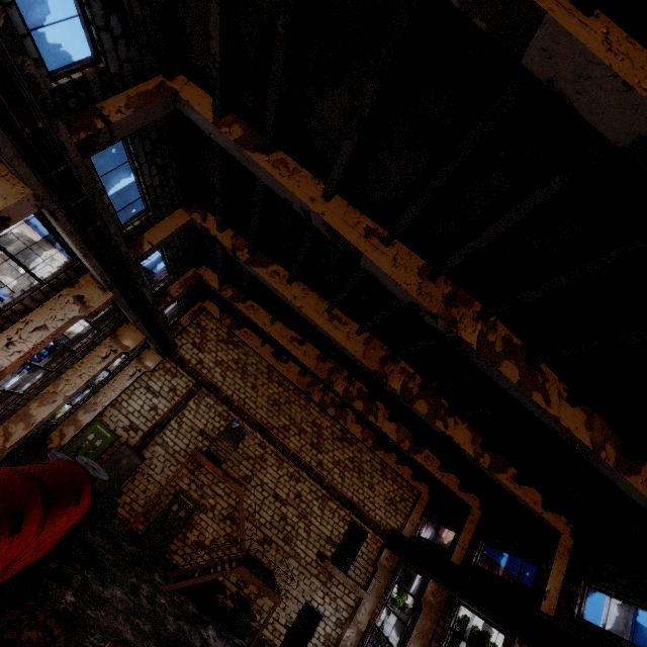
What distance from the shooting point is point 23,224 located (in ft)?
73.3

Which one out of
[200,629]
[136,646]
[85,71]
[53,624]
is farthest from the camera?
[200,629]

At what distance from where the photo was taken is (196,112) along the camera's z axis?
23.6ft

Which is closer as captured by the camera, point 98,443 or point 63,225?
point 63,225

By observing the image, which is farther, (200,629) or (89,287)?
(200,629)

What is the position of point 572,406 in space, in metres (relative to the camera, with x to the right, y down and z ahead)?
(5.73, 1.92, 7.44)

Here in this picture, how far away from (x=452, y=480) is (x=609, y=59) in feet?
53.8

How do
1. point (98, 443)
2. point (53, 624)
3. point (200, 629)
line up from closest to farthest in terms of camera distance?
1. point (53, 624)
2. point (200, 629)
3. point (98, 443)

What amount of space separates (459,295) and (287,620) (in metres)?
18.0

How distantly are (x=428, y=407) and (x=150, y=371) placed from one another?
47.0 feet

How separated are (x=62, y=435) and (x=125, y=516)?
4889 mm

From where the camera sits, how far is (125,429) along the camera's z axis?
54.1 feet

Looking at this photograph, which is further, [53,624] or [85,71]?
[53,624]

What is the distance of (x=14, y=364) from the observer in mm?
8586

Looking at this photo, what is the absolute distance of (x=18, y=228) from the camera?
21203mm

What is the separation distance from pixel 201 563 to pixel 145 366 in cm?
1013

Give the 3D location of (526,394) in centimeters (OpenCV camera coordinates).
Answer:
(455, 160, 727)

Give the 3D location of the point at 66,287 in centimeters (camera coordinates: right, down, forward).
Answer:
(-744, -104, 936)

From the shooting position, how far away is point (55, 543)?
9.39 metres

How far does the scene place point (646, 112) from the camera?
10.4ft

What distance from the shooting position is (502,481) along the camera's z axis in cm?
1135

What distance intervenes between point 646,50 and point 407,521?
821 inches

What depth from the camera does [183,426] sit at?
56.6 ft
